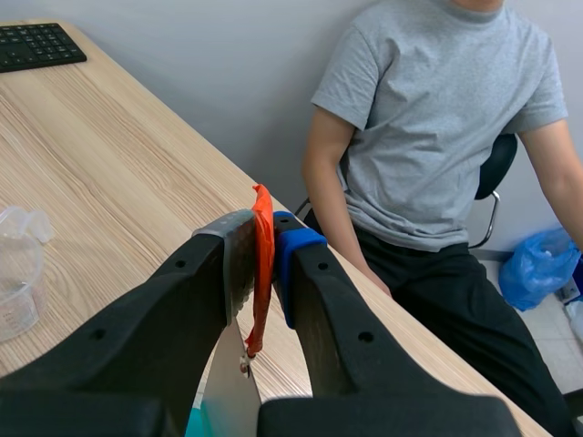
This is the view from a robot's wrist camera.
At what distance from the camera does the spot at (106, 25) appear?
~755 mm.
How far are the spot at (98, 297) and the spot at (550, 234) from each other?
~1804 mm.
Camera-to-spot at (550, 234) range?
~1584 mm.
Given the spot at (178, 25) and the spot at (32, 137), return the one farther from the camera.
The spot at (178, 25).
